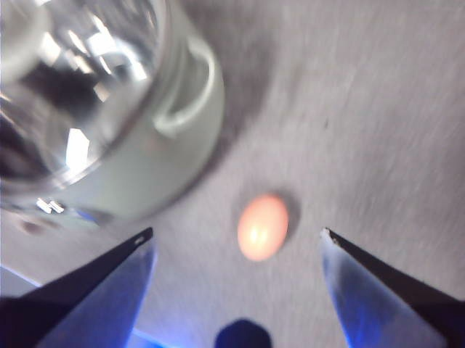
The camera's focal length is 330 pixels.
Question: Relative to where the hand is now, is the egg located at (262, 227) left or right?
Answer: To line up with the egg located at (262, 227), the gripper must shift right.

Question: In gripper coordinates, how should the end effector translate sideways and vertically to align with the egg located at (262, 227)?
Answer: The alignment correction needed for the egg located at (262, 227) in the gripper frame is 1 in right and 3 in down.

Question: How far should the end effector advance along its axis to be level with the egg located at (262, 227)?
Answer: The gripper's remaining advance to be level with the egg located at (262, 227) is 5 in.

